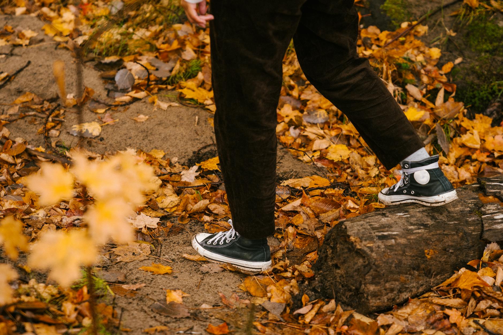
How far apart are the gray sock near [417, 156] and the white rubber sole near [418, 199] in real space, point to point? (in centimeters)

16 centimeters

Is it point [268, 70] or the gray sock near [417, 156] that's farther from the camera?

the gray sock near [417, 156]

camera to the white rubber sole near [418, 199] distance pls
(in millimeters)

1823 millimeters

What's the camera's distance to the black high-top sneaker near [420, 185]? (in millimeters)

1802 millimeters

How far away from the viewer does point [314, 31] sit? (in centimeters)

165 centimeters

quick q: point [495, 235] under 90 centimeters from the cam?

no

